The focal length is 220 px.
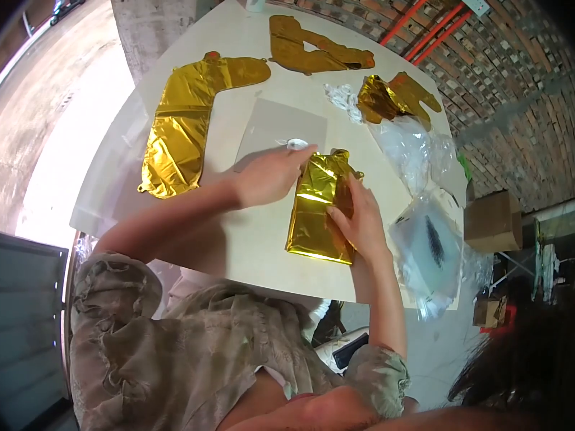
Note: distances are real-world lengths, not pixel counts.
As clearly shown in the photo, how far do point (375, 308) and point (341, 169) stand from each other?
28.2cm

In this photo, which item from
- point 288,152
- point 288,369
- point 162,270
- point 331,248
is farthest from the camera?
point 162,270

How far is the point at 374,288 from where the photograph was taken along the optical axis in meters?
0.349

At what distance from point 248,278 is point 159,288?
0.150 meters

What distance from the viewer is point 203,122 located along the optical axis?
15.67 inches

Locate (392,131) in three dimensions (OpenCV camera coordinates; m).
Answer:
(0.264, -0.215, 0.484)

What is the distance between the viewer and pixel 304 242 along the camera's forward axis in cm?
38.7

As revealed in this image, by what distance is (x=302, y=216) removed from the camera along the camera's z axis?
0.398m

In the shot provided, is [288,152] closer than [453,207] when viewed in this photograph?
Yes

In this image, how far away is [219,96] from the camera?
16.81 inches

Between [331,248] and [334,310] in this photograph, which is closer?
[331,248]

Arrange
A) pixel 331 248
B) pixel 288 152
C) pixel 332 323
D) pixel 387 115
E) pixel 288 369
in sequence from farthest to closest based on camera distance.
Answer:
pixel 332 323 > pixel 387 115 > pixel 331 248 > pixel 288 152 > pixel 288 369

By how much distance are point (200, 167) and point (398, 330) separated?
18.71 inches

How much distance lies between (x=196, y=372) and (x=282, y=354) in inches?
5.50

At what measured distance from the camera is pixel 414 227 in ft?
1.504

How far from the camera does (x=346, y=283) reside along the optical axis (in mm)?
395

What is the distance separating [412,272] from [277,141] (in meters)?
0.403

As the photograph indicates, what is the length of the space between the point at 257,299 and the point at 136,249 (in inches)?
13.39

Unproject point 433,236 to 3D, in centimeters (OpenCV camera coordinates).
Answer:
(36.9, 4.7, 47.0)

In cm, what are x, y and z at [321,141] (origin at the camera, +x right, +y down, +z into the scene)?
(7.2, -15.8, 45.3)

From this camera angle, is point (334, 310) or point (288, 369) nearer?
point (288, 369)

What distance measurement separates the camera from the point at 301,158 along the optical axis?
0.358 metres

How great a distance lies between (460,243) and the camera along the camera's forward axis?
0.507 m
